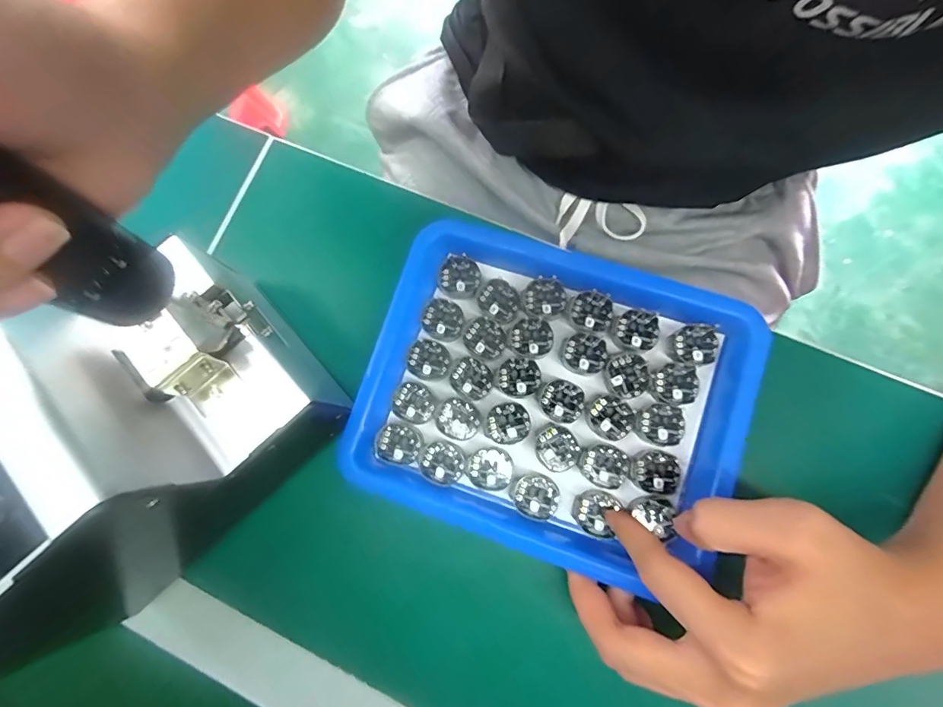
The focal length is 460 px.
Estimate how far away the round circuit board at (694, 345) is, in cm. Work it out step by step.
Edge pixels: (667, 345), (721, 345)
True span ≈ 3.2 cm
Span in the image = 721 − 667 = 54 px
Depth = focal length × true span / span in the image = 460 × 3.2 / 54 = 27.3 cm
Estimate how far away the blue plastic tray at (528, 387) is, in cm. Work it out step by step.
Edge pixels: (374, 343), (738, 477)
True span ≈ 23.4 cm
Span in the image = √((738 − 374)² + (477 − 343)²) = 388 px
Depth = focal length × true span / span in the image = 460 × 23.4 / 388 = 27.7 cm
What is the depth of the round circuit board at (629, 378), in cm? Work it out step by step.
Edge pixels: (627, 351), (627, 399)
True span ≈ 2.9 cm
Span in the image = 399 − 351 = 48 px
Depth = focal length × true span / span in the image = 460 × 2.9 / 48 = 27.8 cm
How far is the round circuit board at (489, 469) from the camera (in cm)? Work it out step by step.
Edge pixels: (465, 469), (513, 469)
True span ≈ 2.8 cm
Span in the image = 513 − 465 = 48 px
Depth = focal length × true span / span in the image = 460 × 2.8 / 48 = 26.8 cm
